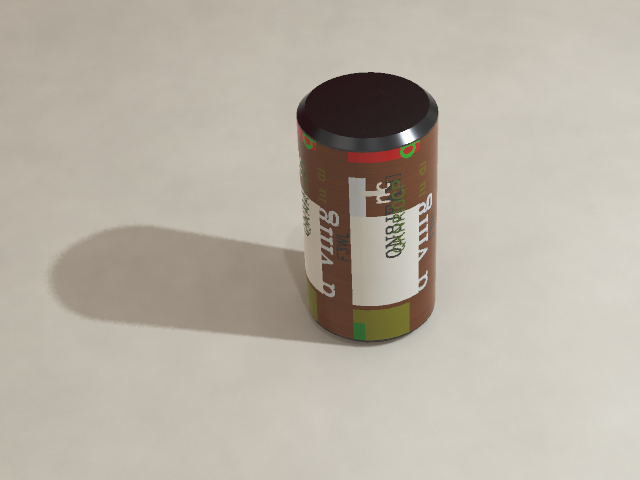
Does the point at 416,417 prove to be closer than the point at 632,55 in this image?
Yes

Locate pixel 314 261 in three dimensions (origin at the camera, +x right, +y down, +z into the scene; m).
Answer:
(-0.003, 0.010, 0.643)

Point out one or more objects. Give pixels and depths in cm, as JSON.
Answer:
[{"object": "can", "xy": [369, 204], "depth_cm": 60.4}]

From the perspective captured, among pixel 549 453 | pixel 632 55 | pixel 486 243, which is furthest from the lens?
pixel 632 55

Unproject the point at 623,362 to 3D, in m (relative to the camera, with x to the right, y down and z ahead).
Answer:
(0.148, 0.060, 0.642)

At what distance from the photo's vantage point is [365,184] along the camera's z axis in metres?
0.60

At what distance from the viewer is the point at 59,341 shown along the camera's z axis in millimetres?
671

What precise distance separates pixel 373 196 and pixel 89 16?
0.42m

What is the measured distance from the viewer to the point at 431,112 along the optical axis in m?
0.60

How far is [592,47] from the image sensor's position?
0.89 meters

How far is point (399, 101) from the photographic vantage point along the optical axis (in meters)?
0.61

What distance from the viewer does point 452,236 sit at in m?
0.73

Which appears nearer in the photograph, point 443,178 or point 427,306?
point 427,306

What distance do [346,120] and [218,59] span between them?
1.026 feet

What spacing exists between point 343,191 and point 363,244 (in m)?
0.03

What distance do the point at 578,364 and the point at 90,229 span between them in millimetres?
284

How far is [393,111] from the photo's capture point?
23.78 inches

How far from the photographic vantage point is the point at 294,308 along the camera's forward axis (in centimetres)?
68.5
